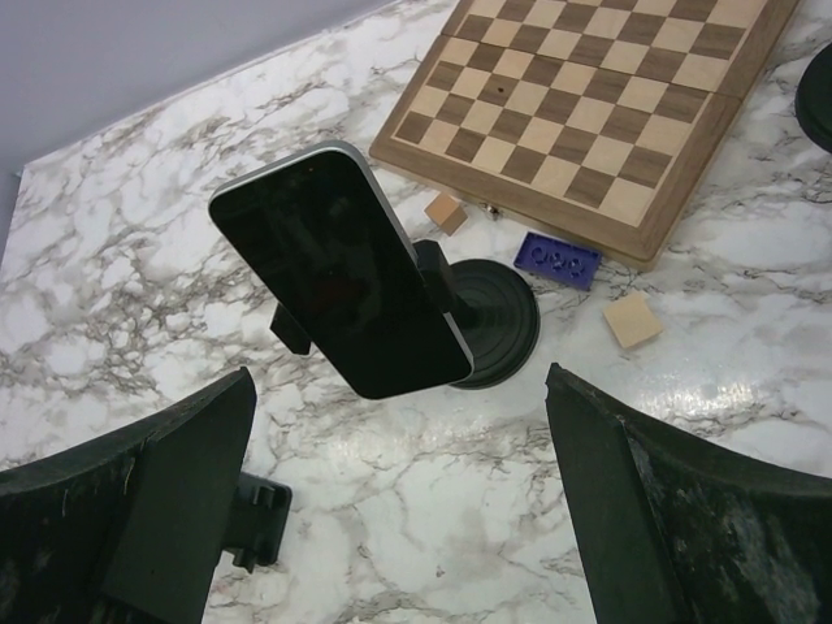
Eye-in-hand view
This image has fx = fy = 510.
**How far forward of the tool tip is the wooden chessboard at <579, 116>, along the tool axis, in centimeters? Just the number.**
32.1

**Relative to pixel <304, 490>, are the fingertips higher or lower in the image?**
higher

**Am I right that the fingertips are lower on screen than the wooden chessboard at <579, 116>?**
yes

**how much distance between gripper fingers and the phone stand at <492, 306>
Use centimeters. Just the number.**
28.0

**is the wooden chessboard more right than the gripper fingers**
yes

